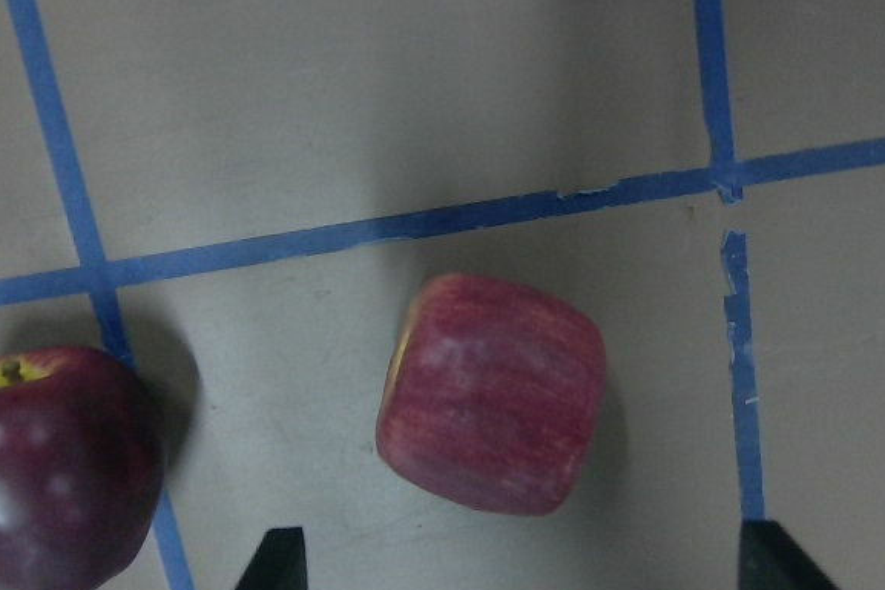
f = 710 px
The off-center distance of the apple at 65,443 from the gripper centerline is 139 mm left.
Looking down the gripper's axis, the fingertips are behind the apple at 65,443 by 64 mm.
